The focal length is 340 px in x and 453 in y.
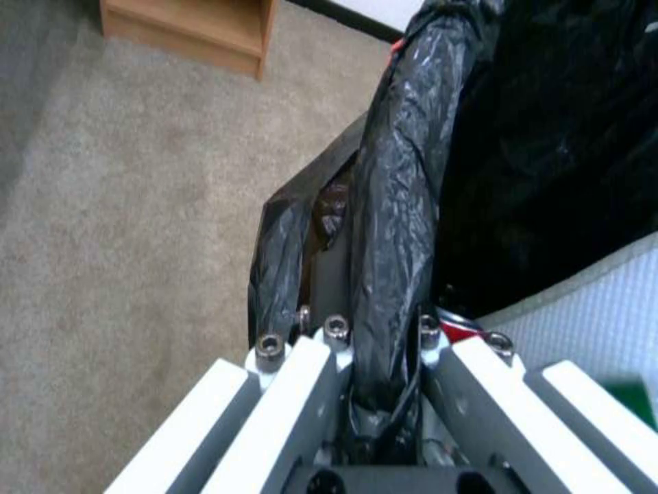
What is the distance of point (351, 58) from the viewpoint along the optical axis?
3.985 ft

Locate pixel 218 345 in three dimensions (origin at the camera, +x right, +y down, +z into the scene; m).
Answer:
(-0.200, 0.140, 0.610)

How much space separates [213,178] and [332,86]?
511mm

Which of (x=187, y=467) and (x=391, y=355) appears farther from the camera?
(x=391, y=355)

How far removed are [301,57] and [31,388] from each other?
927mm

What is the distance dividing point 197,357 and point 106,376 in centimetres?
13.6

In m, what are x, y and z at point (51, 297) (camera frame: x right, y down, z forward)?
(-0.447, 0.066, 0.537)

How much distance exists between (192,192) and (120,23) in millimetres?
385

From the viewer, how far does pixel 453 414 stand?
0.09 metres

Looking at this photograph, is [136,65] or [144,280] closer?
[144,280]

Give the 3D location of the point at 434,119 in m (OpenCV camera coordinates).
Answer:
(0.036, -0.031, 0.113)

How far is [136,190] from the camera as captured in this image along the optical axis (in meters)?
0.67

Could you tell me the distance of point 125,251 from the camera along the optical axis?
613 mm

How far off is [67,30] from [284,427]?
0.99m

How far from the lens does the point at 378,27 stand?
131.9 centimetres

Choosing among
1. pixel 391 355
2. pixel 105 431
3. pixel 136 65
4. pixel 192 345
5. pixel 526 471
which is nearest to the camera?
pixel 526 471

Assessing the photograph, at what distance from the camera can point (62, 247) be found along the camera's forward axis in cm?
57.2

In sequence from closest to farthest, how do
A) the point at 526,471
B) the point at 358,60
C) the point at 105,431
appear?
the point at 526,471, the point at 105,431, the point at 358,60

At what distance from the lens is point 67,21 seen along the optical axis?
0.77 metres

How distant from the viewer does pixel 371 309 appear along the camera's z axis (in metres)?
0.09

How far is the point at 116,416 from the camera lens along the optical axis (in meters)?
0.51

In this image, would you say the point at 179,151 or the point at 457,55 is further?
the point at 179,151

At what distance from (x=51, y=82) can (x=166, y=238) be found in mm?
355
